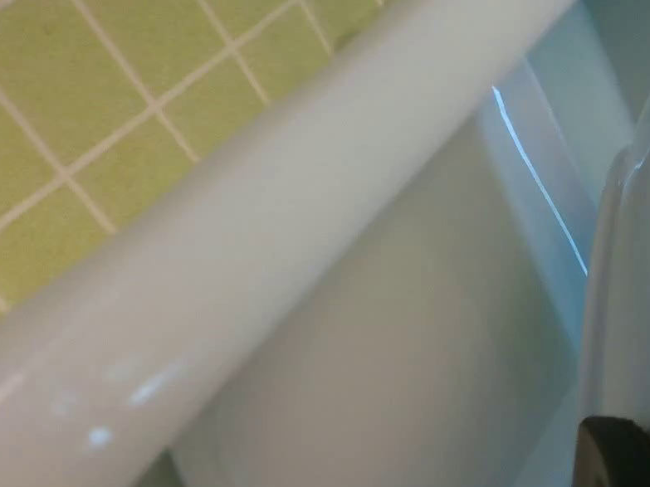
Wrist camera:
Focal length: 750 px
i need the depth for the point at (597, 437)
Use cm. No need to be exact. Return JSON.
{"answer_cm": 11}
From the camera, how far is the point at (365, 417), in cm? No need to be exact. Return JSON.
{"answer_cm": 29}
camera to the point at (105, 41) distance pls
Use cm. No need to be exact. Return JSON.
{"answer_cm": 25}
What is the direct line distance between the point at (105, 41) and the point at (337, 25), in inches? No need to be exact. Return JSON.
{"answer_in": 4}
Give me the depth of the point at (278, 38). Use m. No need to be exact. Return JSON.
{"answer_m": 0.29}
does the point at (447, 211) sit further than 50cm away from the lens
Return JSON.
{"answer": false}
